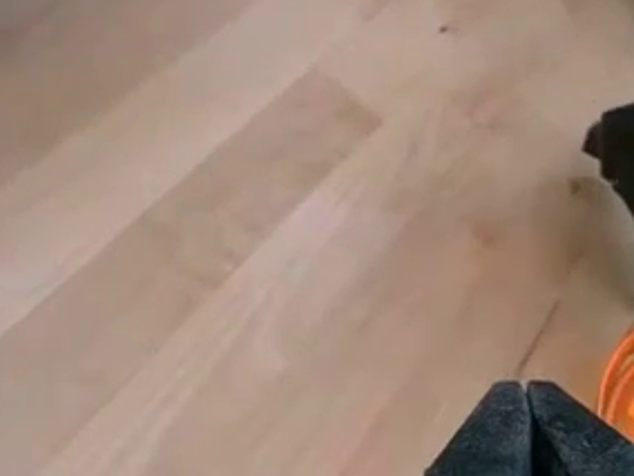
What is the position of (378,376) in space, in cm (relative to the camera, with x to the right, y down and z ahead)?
(3.0, 6.6, 34.1)

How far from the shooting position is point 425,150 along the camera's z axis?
0.414m

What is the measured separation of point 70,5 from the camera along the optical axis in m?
0.389

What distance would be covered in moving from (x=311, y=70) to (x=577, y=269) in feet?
0.617

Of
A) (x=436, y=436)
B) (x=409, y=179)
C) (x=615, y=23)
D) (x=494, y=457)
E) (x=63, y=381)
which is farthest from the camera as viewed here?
(x=615, y=23)

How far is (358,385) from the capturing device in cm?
33.6

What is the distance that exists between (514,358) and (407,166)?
0.398ft

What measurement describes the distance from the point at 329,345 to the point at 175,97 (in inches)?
5.71

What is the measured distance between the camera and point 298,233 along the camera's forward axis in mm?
365

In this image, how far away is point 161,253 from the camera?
0.341 meters

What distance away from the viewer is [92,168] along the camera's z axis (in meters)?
0.352

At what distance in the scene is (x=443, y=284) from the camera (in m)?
0.374

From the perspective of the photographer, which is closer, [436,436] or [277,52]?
[436,436]

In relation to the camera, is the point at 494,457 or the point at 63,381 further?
the point at 63,381

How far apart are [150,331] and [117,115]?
109 millimetres

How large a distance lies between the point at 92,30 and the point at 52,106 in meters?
0.049

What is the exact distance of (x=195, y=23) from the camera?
40.7 centimetres

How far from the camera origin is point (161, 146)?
0.367 metres

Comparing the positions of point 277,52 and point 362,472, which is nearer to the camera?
point 362,472

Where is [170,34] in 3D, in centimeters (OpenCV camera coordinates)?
(-7.1, -10.2, 39.9)

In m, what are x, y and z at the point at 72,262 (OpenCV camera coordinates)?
(-0.100, 0.011, 0.329)

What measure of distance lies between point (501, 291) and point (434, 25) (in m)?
0.182

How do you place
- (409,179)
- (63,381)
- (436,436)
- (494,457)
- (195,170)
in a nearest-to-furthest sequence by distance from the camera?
(494,457) < (63,381) < (436,436) < (195,170) < (409,179)
